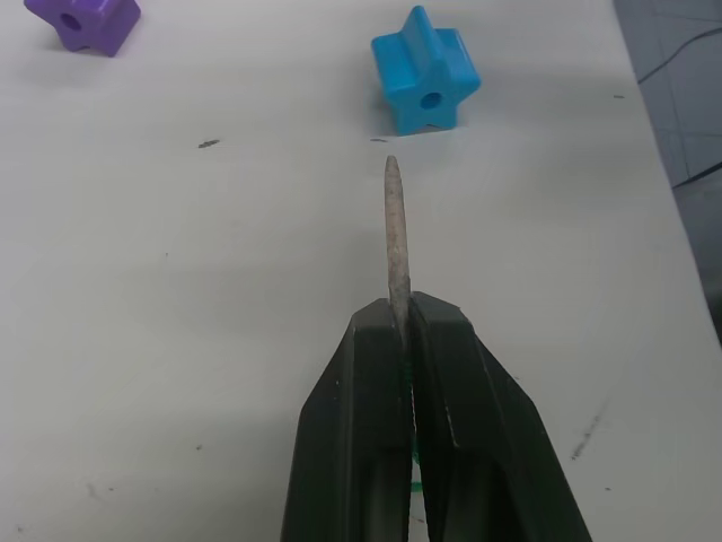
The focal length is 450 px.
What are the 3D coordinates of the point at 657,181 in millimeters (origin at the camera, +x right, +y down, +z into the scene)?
(107, -31, 157)

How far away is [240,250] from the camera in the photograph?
0.477 feet

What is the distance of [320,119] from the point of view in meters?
0.17

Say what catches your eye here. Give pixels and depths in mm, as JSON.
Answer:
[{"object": "blue block", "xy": [424, 69], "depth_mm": 142}]

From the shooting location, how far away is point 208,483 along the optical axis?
11.1 centimetres

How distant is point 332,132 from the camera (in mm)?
169

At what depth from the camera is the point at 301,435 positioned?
6.4 centimetres

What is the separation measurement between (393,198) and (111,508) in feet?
0.36

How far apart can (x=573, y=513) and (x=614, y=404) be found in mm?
80

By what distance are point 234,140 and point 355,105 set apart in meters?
0.05

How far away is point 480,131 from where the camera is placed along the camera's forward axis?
0.17 metres

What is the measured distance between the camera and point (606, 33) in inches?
7.64

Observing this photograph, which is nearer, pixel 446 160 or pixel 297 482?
pixel 297 482

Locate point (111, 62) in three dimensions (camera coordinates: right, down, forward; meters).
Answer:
(-0.109, -0.090, 0.191)

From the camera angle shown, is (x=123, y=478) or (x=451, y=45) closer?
(x=123, y=478)

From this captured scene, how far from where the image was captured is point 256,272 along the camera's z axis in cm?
14.1

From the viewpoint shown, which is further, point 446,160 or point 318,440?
point 446,160
